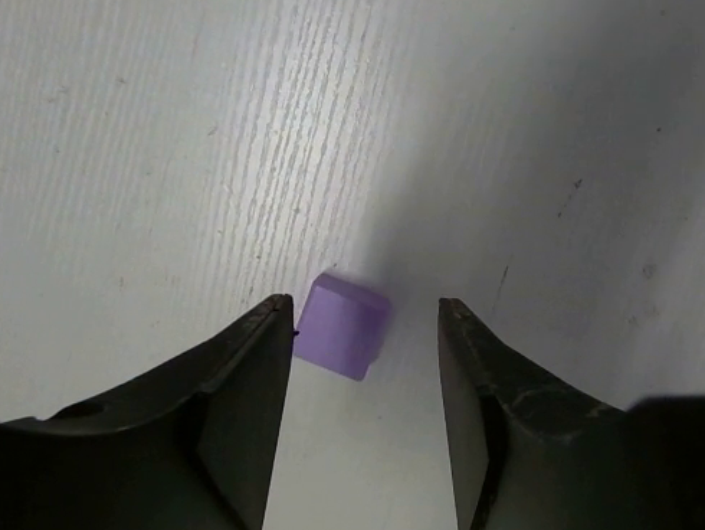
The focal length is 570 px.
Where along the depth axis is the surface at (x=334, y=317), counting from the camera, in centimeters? 20.4 cm.
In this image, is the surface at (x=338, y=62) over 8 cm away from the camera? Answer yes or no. Yes.
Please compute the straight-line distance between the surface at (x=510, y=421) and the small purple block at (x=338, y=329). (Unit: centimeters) 13.8 cm.
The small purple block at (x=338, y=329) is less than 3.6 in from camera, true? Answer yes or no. No.
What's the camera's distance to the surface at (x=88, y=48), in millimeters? 207 mm.
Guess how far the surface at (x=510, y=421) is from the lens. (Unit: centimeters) 6.9 cm.
